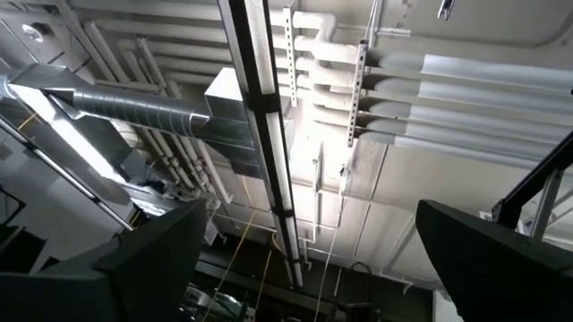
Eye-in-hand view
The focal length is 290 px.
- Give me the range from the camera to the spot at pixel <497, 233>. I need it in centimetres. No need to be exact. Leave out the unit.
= 7
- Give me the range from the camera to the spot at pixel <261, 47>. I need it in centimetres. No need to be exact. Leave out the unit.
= 128
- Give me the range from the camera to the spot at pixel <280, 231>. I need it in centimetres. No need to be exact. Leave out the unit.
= 283
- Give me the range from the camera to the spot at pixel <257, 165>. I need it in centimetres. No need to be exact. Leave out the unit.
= 250
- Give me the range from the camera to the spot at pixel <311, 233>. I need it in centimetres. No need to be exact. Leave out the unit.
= 441
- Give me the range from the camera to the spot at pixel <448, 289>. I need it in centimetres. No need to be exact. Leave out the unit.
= 9
